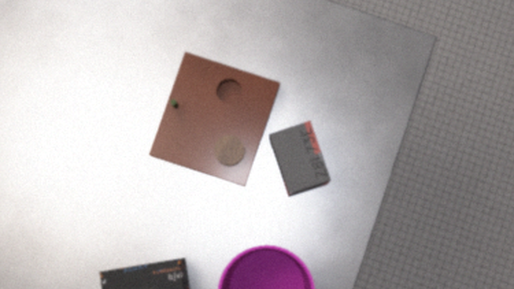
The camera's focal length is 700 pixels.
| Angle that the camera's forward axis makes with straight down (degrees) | 8° |
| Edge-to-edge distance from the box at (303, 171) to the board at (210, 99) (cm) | 1 centimeter |
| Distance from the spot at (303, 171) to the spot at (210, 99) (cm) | 15 centimeters |
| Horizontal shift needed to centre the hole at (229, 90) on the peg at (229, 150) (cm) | 7 centimeters |
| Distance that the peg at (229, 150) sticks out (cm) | 1 centimeter |
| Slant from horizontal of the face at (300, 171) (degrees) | 0° |
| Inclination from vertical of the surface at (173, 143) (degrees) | 90° |
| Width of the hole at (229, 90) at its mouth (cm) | 3 centimeters |
